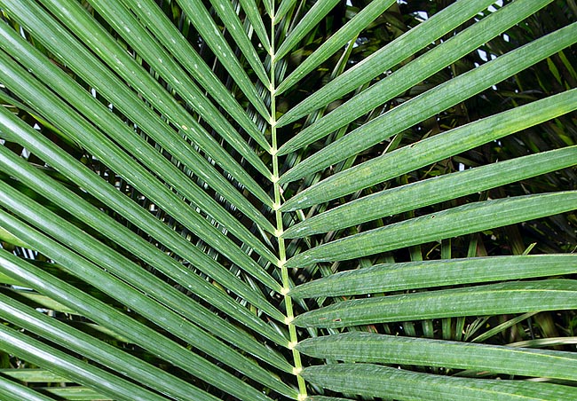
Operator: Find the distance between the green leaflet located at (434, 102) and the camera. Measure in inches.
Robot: Somewhere near 42.0 inches.
